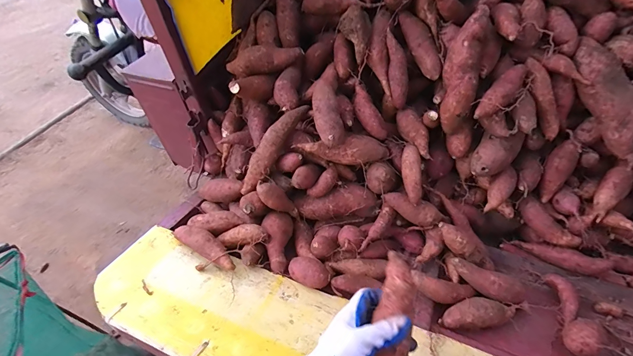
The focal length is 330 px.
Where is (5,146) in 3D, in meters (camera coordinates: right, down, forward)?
(-1.913, -0.193, 2.023)

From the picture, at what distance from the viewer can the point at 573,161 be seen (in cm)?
64.7

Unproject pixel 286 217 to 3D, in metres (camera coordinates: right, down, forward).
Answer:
(-0.064, 0.085, 0.705)

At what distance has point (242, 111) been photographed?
0.81 m

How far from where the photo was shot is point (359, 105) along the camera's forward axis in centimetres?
68.8

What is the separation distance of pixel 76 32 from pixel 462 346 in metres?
1.97

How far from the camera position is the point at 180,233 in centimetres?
68.3

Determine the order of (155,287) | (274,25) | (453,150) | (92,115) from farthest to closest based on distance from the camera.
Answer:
(92,115), (274,25), (453,150), (155,287)

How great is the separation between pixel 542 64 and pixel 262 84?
22.25 inches

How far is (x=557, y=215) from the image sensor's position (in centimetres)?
68.5

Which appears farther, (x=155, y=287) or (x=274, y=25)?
(x=274, y=25)

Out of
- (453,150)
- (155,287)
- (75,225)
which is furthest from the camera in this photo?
(75,225)

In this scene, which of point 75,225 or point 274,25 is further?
point 75,225

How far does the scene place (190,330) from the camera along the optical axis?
55.5 cm

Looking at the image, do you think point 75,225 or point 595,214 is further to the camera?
point 75,225

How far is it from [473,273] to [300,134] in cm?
44.1

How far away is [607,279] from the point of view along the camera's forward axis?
0.66m

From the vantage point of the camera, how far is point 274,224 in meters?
0.69

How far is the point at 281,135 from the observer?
0.68 m

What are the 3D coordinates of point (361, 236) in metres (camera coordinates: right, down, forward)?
(0.089, 0.117, 0.651)

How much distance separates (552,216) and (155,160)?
185.6 cm

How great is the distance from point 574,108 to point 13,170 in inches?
104.46

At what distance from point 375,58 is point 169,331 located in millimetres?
639
